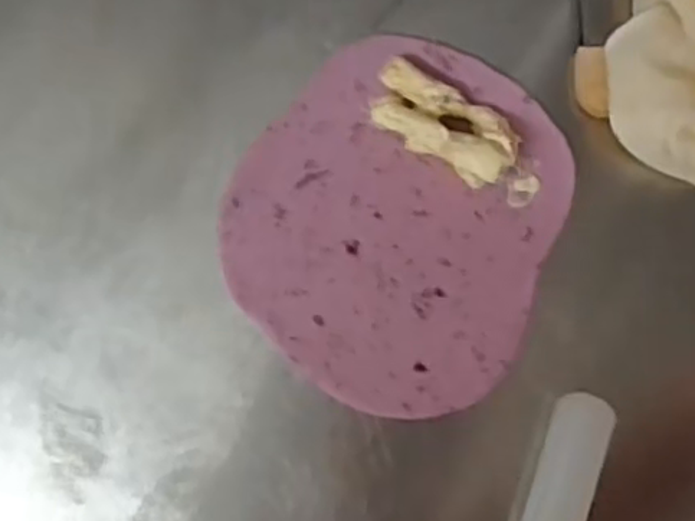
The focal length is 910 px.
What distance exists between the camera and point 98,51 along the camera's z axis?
41.6cm

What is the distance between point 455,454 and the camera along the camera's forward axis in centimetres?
40.3

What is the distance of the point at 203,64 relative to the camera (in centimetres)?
40.9

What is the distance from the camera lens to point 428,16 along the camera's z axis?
0.405m

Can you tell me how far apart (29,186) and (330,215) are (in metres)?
0.133

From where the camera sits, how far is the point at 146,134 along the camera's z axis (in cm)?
40.9

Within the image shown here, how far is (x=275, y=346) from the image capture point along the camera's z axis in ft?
1.323

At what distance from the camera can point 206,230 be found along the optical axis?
0.405 meters

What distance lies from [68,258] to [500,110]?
20.1 cm

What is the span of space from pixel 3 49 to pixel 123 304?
129 mm

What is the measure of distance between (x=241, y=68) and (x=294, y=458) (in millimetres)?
174

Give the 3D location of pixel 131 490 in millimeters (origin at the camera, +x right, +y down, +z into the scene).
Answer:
(-94, 100, 407)

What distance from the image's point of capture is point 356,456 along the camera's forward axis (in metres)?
0.403

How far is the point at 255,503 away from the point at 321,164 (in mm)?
150

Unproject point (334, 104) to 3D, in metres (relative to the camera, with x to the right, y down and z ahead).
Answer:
(-0.005, -0.070, 0.407)

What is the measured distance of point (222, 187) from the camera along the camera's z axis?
1.329ft

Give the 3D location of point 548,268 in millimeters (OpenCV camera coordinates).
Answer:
(90, 3, 401)

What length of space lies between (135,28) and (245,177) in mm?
85
